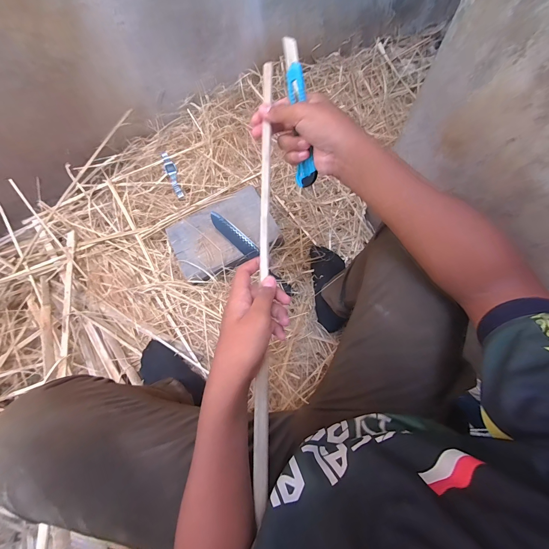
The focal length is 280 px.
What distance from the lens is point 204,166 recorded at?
2.761 ft

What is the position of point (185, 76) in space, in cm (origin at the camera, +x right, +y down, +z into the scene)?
(-26.2, -58.1, 83.5)

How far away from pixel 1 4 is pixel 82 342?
2.409 ft

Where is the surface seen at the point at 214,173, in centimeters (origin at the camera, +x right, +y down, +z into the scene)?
(-17.9, -30.2, 85.0)

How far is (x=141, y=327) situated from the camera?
2.448 ft

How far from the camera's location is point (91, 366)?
737 millimetres

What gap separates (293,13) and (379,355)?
95.3cm

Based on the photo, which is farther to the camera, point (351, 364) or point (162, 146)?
point (162, 146)

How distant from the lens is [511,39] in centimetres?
34.5

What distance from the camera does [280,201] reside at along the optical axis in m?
0.846

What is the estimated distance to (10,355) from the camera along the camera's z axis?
2.456ft

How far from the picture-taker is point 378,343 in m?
0.402

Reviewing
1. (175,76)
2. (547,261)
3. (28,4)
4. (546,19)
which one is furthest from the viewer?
(175,76)

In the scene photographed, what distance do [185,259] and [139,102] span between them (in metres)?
0.482

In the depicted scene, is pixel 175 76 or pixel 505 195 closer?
pixel 505 195

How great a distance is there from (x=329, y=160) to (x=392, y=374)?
0.960ft

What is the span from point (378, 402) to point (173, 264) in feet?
2.068

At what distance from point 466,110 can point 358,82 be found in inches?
27.06

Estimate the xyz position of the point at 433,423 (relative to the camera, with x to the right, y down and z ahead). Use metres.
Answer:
(0.209, 0.196, 0.374)

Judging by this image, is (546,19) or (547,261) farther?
(547,261)

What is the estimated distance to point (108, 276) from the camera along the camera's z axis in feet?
2.674

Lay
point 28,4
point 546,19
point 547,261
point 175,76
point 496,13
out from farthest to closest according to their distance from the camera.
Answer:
1. point 175,76
2. point 28,4
3. point 547,261
4. point 496,13
5. point 546,19

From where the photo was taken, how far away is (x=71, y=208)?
902 millimetres
